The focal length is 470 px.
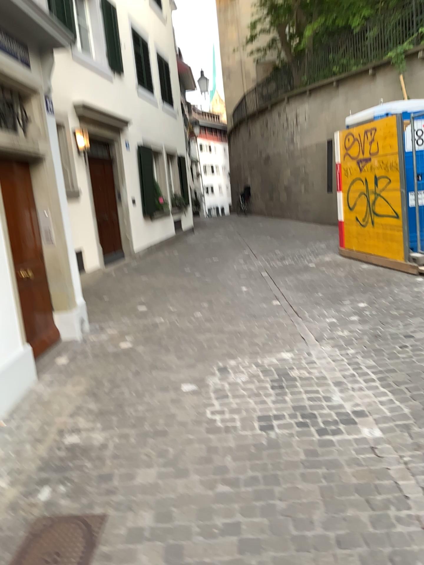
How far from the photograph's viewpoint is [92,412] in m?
3.23

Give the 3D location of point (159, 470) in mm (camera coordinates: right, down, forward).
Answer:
(-289, 1015, 2535)

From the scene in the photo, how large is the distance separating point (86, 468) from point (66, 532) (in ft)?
1.56

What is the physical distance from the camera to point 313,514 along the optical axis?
2135mm

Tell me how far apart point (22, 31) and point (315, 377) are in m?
3.88

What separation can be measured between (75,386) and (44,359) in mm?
723

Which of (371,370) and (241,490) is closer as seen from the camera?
(241,490)

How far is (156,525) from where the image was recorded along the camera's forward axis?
7.00ft

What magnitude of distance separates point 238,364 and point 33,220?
92.9 inches

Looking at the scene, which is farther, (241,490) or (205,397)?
(205,397)

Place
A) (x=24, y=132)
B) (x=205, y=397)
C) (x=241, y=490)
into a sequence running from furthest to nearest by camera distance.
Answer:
(x=24, y=132) > (x=205, y=397) > (x=241, y=490)

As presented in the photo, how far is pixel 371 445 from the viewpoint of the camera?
2613mm

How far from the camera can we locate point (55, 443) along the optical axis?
2869 millimetres

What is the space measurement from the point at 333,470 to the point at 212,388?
1.25m

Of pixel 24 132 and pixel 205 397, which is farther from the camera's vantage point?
pixel 24 132

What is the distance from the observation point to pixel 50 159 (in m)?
4.59

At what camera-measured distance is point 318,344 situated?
4219mm

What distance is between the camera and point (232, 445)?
271 cm

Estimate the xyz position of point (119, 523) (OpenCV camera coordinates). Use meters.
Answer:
(-0.43, 1.11, 2.17)

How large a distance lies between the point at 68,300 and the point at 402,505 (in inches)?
148

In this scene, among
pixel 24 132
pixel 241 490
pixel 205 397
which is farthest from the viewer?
pixel 24 132

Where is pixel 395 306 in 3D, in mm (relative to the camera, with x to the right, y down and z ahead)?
(1926, 274, 4992)

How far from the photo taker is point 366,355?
386 centimetres
